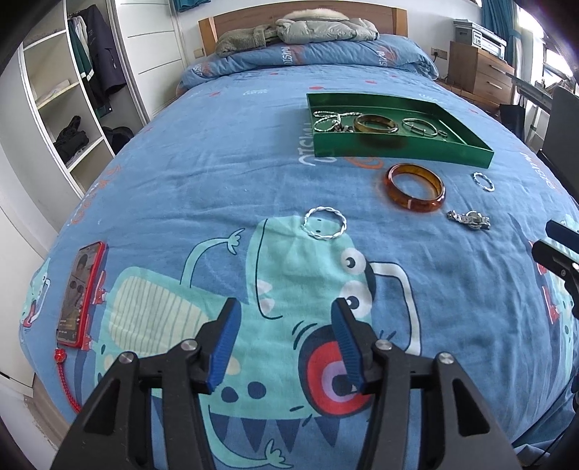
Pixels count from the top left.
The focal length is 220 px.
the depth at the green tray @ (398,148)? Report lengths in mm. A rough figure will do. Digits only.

244

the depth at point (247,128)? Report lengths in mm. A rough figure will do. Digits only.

358

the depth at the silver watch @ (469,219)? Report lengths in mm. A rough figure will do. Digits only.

180

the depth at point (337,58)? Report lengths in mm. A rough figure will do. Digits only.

874

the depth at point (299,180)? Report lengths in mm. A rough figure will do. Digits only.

244

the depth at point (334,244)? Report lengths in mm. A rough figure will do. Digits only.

191

